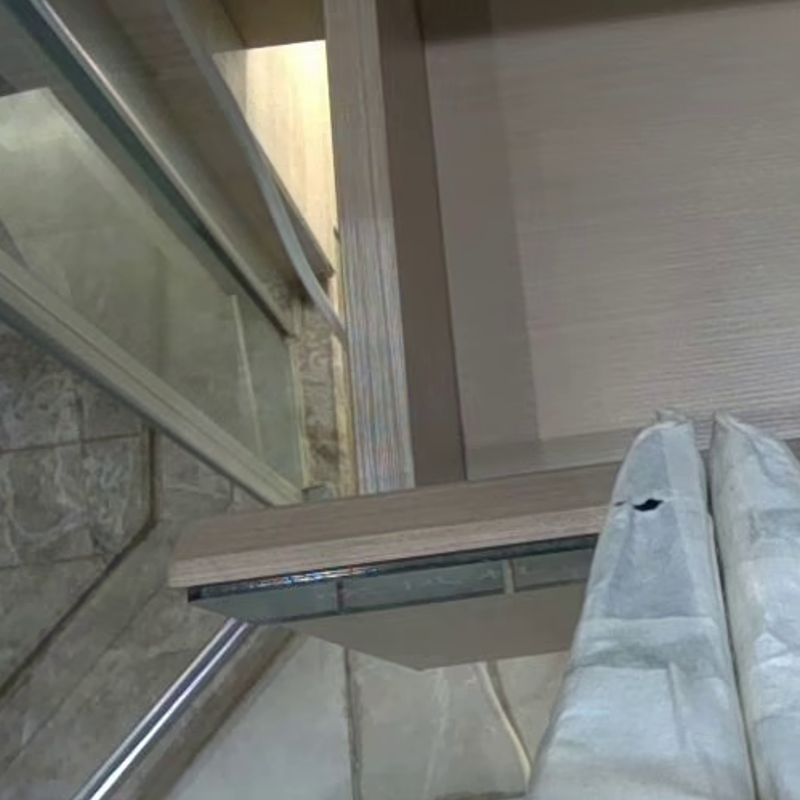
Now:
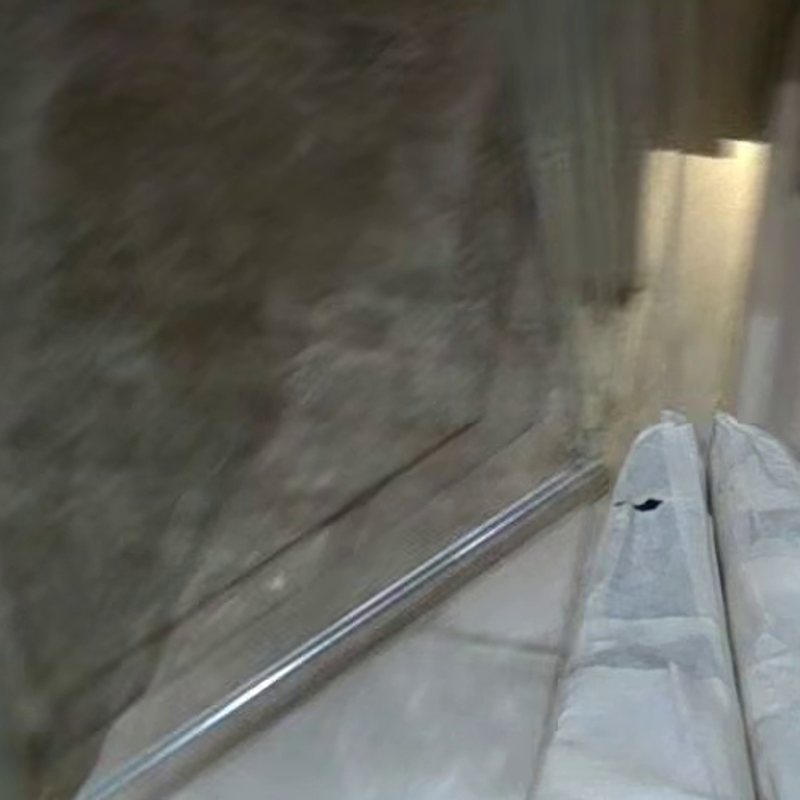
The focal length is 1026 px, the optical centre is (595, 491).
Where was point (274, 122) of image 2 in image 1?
out of view
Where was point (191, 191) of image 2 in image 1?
out of view
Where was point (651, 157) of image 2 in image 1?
[226, 66]
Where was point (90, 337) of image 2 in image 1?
out of view
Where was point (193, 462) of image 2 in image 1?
out of view
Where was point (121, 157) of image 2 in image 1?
out of view
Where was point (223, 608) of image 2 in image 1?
out of view
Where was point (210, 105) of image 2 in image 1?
out of view
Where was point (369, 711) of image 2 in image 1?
out of view
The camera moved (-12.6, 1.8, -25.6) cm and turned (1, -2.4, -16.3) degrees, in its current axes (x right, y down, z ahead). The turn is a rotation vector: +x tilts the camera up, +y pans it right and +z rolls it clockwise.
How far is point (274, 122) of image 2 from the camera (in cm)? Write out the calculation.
Same point in image 1: out of view, so can't triangulate
Depth by eye ≈ 91.5 cm
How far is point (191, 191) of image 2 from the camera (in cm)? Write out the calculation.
Same point in image 1: out of view, so can't triangulate
Depth by eye ≈ 89.3 cm
